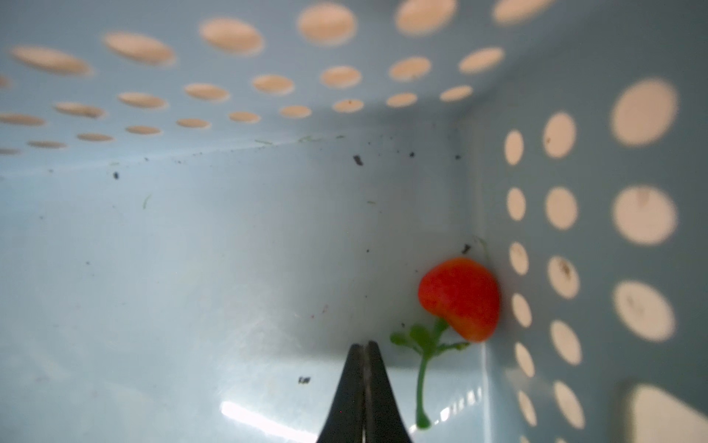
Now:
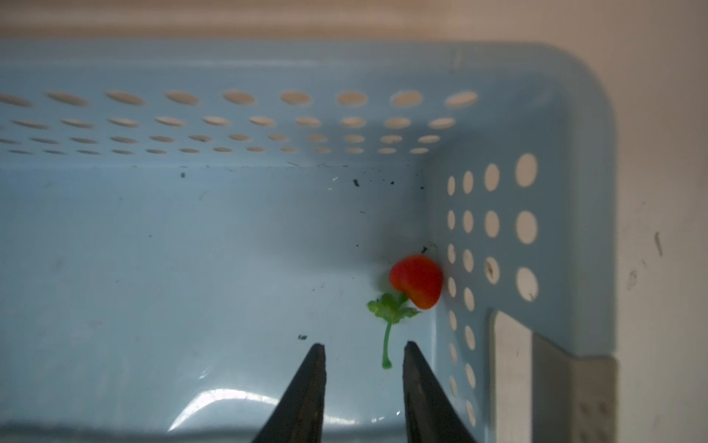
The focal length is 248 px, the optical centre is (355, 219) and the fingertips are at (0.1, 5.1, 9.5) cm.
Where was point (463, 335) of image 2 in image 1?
[552, 393]
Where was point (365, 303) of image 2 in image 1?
[388, 334]
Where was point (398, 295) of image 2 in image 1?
[434, 322]
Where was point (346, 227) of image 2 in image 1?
[349, 227]
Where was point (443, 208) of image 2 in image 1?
[491, 187]
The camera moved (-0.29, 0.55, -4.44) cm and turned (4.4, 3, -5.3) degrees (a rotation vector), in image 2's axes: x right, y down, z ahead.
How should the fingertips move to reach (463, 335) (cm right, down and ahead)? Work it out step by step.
In image 1: (552, 393)
Lens distortion: small
Corrected for the turn = (552, 393) rotated by (-4.4, -3, 5.3) degrees = (525, 433)
Shift in y = 433 - 335 = 98 px
Pixels from centre = 433 - 219 = 214 px
Depth = (focal length * move down - pixels from centre * move ahead) / shift = (248 * 0.55 - 214 * (-4.44)) / 98 = (136.4 - (-950.16)) / 98 = 1086.56 / 98 = 11.1 cm
Right of the camera ≈ 4.9 cm
Down from the camera ≈ 4.8 cm
From the fingertips = (right, down, depth) - fingertips = (4.9, 4.8, 11.1) - (0.1, 5.1, 9.5) = (4.8, -0.3, 1.6) cm
Would the fingertips close on that exact spot? no
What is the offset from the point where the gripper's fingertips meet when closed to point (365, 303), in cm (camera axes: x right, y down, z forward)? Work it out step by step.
In image 1: (388, 334)
Lens distortion: small
Corrected for the turn = (388, 334) rotated by (-4.4, -3, 5.3) degrees = (364, 360)
Shift in y = 360 - 303 = 57 px
Pixels from centre = 360 - 219 = 141 px
Depth = (focal length * move down - pixels from centre * move ahead) / shift = (248 * 0.55 - 141 * (-4.44)) / 57 = (136.4 - (-626.04)) / 57 = 762.44 / 57 = 13.4 cm
Right of the camera ≈ 0.6 cm
Down from the camera ≈ 4.2 cm
From the fingertips = (right, down, depth) - fingertips = (0.6, 4.2, 13.4) - (0.1, 5.1, 9.5) = (0.5, -0.9, 3.9) cm
Would the fingertips close on that exact spot? no
